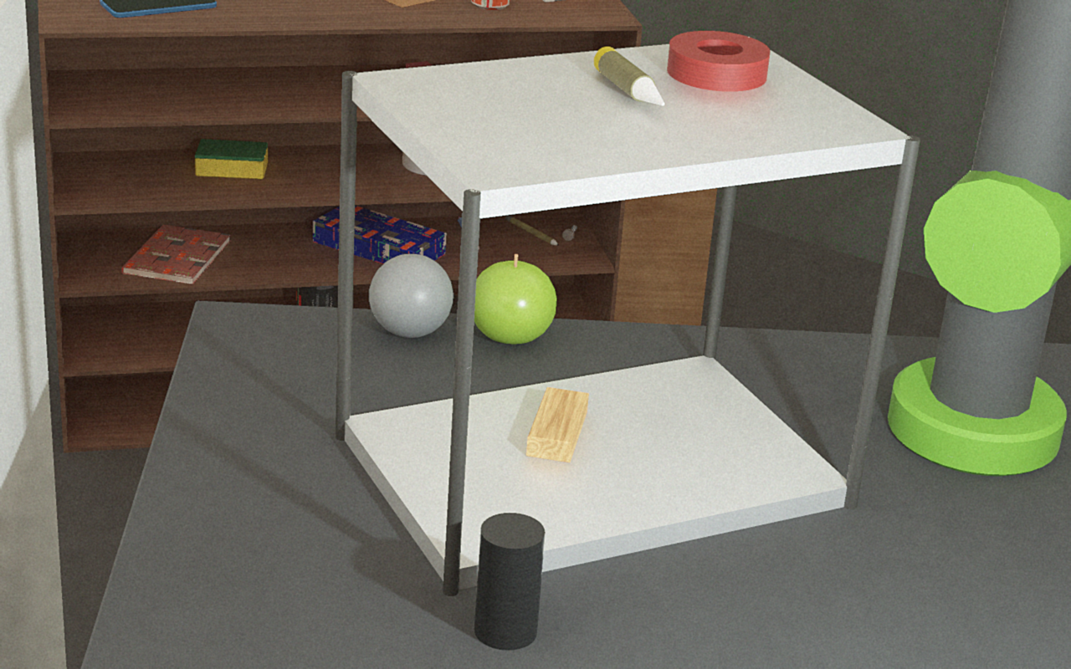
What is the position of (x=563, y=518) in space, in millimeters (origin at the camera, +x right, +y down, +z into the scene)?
(19, 123, 1253)

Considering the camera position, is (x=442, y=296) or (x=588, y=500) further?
(x=442, y=296)

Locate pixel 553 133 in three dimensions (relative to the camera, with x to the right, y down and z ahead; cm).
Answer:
(1.1, -12.5, 116.0)

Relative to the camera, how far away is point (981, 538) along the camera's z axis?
4.250ft

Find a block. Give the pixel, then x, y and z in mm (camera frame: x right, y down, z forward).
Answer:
(557,425), at (16, 64, 1329)

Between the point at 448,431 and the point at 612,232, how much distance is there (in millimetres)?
1751

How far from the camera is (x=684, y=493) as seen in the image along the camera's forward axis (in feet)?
4.234

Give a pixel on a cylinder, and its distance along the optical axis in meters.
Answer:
(509, 580), 1.125 meters

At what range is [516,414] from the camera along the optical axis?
137.2 centimetres

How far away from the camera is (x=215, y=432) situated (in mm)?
1353

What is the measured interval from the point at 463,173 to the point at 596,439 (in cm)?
31.6

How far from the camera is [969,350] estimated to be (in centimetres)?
135.8

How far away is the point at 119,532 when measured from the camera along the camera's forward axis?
280.3 cm

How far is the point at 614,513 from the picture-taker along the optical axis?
1262 millimetres

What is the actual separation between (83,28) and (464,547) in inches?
67.00

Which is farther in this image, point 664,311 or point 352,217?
point 664,311

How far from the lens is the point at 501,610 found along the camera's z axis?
1.135m

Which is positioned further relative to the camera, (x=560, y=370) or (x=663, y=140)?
(x=560, y=370)

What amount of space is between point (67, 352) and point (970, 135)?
5.783 ft
